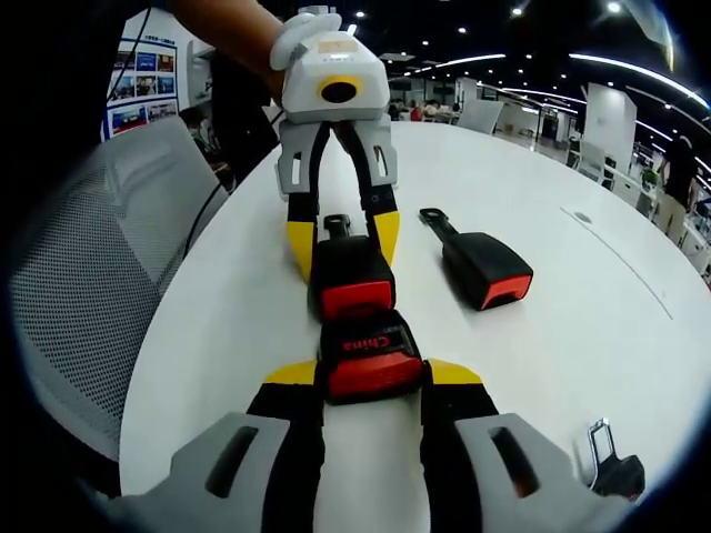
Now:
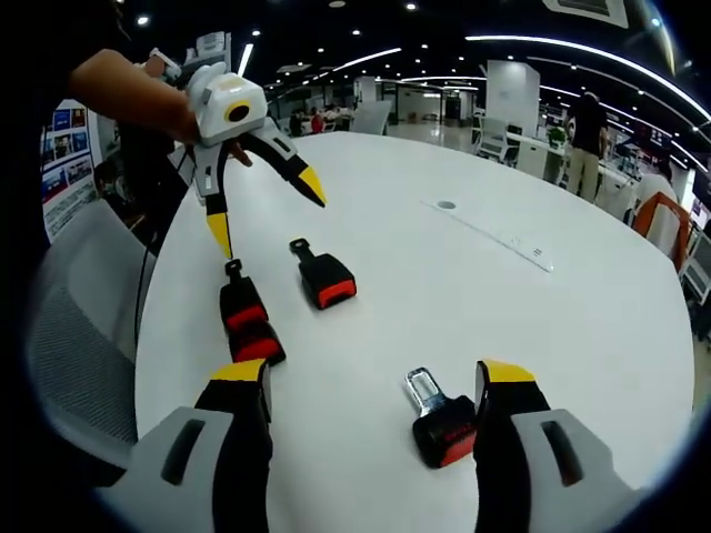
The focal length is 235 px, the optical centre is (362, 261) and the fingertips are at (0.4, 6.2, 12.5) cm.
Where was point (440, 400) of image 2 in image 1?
out of view
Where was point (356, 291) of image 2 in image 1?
[525, 294]
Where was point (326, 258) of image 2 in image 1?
[483, 238]
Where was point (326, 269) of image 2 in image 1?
[494, 254]
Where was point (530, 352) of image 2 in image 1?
out of view
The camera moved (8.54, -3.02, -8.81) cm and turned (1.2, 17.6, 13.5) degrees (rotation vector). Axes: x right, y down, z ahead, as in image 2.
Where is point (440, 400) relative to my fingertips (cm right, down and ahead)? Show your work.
Match in image 1: out of view, so can't triangulate
Estimated depth ≈ 15.2 cm
Right of the camera ≈ 6.0 cm
Down from the camera ≈ 10.8 cm
Offset = (right, down, depth) − fingertips = (6.0, 10.8, 15.2) − (0.4, 6.2, 12.5) = (5.6, 4.6, 2.7) cm
Between the fingers? no
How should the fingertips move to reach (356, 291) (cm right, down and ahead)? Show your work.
Match in image 1: (525, 294)
Lens distortion: too large to triangulate
Estimated depth ≈ 27.0 cm
Right of the camera = (x − centre x) × depth / focal length = (356 − 362) × 27.0 / 235 = -0.7 cm
Down from the camera = (y − centre y) × depth / focal length = (291 − 261) × 27.0 / 235 = 3.4 cm
Offset = (right, down, depth) − fingertips = (-0.7, 3.4, 27.0) − (0.4, 6.2, 12.5) = (-1.1, -2.8, 14.5) cm
Between the fingers? no
